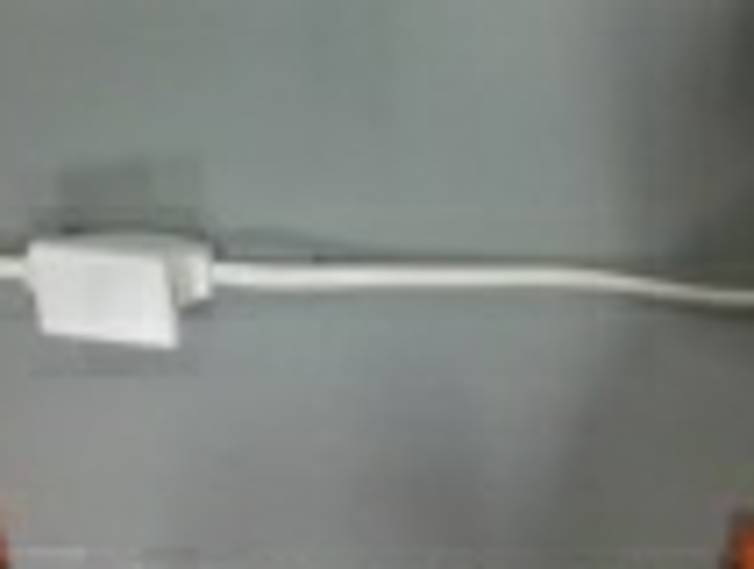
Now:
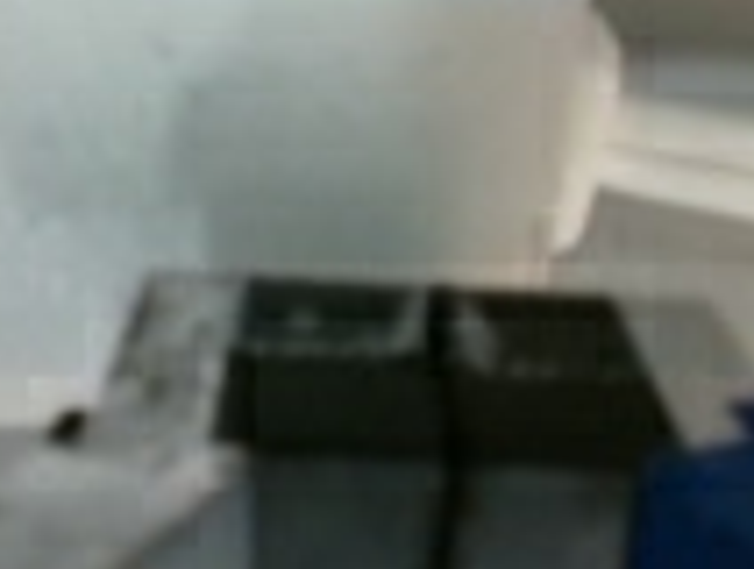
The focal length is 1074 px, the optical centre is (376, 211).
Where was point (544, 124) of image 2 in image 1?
[181, 268]
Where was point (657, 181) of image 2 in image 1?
[220, 280]
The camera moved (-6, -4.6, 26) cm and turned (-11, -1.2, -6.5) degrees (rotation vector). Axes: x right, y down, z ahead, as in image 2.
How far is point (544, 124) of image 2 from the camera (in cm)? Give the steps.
Same point in image 1: (181, 268)
Lens distortion: small
Without the rotation = (181, 268) rotated by (11, 1.2, 6.5) degrees = (209, 40)
Disparity in x = 209 - 544 = -335 px
Pixels from centre = 209 - 376 = -167 px
Depth = (focal length · move right - pixels from centre · move ahead) / disparity = (1074 · (-6) - (-167) · 26) / (-335) = (-6444 - (-4342)) / (-335) = -2102 / (-335) = 6.3 cm
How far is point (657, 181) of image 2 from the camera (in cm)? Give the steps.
Same point in image 1: (220, 280)
Lens distortion: small
Without the rotation = (220, 280) rotated by (11, 1.2, 6.5) degrees = (247, 56)
Disparity in x = 247 - 657 = -410 px
Pixels from centre = 247 - 376 = -129 px
Depth = (focal length · move right - pixels from centre · move ahead) / disparity = (1074 · (-6) - (-129) · 26) / (-410) = (-6444 - (-3354)) / (-410) = -3090 / (-410) = 7.5 cm
